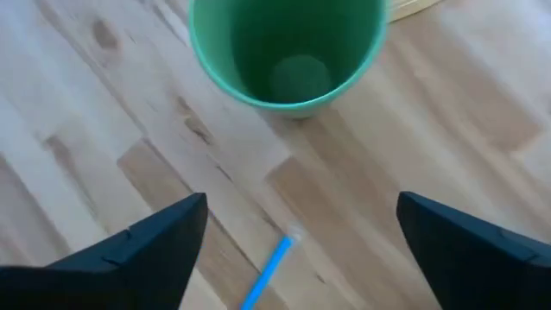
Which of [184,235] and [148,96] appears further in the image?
[148,96]

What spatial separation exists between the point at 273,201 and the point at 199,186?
6.6cm

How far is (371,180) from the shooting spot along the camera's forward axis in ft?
0.748

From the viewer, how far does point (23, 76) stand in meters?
0.270

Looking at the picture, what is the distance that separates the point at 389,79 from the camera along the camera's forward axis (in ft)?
0.741

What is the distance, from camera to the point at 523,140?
214 mm

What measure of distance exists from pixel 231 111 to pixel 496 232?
0.204 meters

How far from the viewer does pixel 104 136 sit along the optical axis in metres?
0.258

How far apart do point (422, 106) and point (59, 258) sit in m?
0.353

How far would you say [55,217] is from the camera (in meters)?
0.266

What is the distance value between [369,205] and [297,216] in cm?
5.9

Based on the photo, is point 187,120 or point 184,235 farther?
point 187,120

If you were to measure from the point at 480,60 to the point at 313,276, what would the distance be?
0.220m

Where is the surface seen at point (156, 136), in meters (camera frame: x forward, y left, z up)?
(0.252, 0.106, 0.017)

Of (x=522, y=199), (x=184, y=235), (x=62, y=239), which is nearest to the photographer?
(x=184, y=235)

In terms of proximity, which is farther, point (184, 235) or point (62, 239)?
point (62, 239)

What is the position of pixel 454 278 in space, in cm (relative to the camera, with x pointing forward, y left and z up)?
(7.7, -5.0, -3.4)

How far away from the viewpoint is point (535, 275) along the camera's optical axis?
0.055 meters

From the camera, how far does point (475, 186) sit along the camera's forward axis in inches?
8.59

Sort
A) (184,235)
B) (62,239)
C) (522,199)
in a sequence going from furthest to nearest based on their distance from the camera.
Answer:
(62,239) > (522,199) > (184,235)

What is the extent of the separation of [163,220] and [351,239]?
185 millimetres

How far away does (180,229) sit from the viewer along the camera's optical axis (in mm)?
84

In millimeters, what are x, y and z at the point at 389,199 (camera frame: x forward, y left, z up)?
(227, -92, -36)
